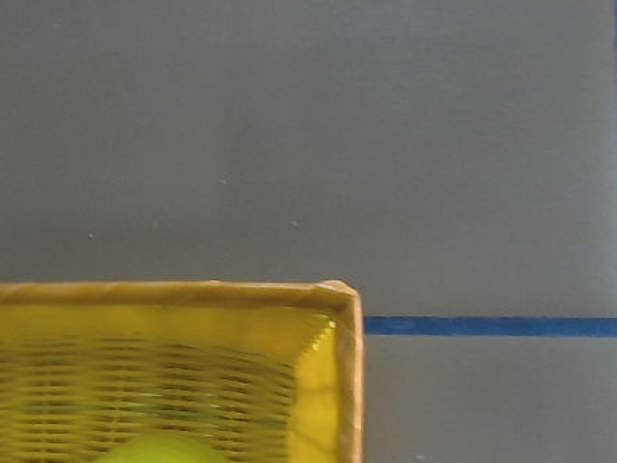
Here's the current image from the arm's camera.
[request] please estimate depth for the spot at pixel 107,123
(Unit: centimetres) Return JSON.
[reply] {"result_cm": 38.4}
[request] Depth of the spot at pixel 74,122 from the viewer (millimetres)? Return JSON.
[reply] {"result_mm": 387}
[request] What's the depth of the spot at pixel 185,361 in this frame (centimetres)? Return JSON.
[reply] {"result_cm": 35.1}
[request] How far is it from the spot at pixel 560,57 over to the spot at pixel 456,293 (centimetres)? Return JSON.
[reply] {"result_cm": 14.1}
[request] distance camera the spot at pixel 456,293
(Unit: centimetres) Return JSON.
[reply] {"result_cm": 34.5}
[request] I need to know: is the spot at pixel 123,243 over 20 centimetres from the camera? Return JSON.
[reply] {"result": true}
